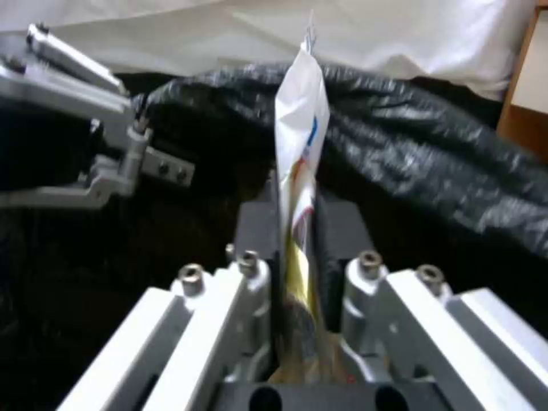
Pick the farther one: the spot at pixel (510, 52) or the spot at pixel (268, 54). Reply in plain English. The spot at pixel (510, 52) is further away.
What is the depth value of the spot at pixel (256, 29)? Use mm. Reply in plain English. Depth: 425 millimetres.
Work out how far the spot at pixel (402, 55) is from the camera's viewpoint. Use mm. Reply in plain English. It's about 504 millimetres away.
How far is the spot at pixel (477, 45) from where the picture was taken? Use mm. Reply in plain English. Looks like 529 millimetres.
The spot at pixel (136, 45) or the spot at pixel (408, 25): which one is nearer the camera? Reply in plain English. Pretty sure it's the spot at pixel (136, 45).
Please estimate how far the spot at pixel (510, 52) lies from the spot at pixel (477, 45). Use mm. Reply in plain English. About 90 millimetres apart.
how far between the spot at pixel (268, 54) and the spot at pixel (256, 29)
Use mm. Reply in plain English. About 34 millimetres.
